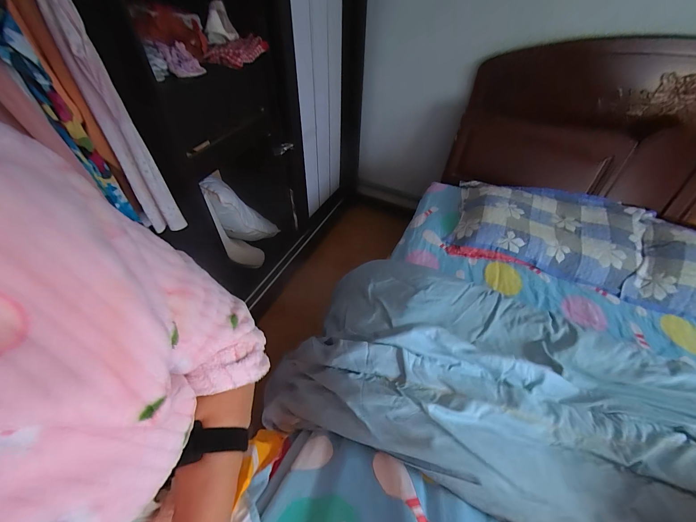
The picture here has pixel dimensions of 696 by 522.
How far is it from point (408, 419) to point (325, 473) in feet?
0.521

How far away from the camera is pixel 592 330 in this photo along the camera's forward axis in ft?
2.710

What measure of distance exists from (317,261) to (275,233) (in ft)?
0.963

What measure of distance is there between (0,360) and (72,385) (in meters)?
0.032

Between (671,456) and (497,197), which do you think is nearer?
(671,456)

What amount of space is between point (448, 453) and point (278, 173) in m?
1.283

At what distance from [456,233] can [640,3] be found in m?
0.969

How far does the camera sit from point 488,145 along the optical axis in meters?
1.373

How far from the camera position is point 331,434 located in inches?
22.00

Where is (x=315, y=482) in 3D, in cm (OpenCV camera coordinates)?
(-5.0, 34.4, 46.9)

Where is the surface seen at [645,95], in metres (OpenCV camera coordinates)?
(1.077, -0.599, 1.090)

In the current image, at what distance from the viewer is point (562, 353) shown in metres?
0.788

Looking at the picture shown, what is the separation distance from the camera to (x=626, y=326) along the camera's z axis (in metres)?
0.935

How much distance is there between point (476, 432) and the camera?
0.529m

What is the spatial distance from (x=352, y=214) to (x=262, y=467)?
1.550m

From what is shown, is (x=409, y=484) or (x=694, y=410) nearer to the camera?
(x=409, y=484)

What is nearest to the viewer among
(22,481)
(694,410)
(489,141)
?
(22,481)

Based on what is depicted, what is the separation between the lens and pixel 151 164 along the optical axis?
0.785m

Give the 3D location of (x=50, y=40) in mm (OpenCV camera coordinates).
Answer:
(-567, -421, 575)

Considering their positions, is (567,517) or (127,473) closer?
(127,473)

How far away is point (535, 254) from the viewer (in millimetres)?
1063

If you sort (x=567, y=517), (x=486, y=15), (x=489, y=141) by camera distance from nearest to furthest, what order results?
(x=567, y=517), (x=486, y=15), (x=489, y=141)

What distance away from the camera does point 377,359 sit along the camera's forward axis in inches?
23.10
